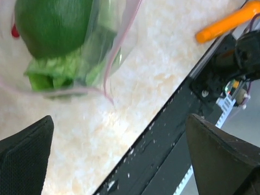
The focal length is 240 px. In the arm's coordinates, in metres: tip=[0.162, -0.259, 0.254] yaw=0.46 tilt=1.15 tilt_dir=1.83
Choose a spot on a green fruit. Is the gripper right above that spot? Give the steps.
Green fruit: pixel (55, 7)
Spot straight below the gripper: (55, 135)
Error right in the image ≈ -0.042 m
Error up in the image ≈ 0.082 m
Image right, in the arm's axes = (cos(yaw), sin(yaw)) = (cos(0.46), sin(0.46)) = (0.896, 0.444)
Image up, in the arm's axes = (-sin(yaw), cos(yaw)) = (-0.444, 0.896)
Move = error right × image right + error up × image up = -0.042 × (0.896, 0.444) + 0.082 × (-0.444, 0.896) = (-0.074, 0.055) m
Target = tip + move = (0.162, -0.259) + (-0.074, 0.055) = (0.088, -0.204) m
Length of the move = √((-0.074)² + 0.055²) = 0.092 m
Lined up (within 0.02 m)? 0.092 ≥ 0.02, so no
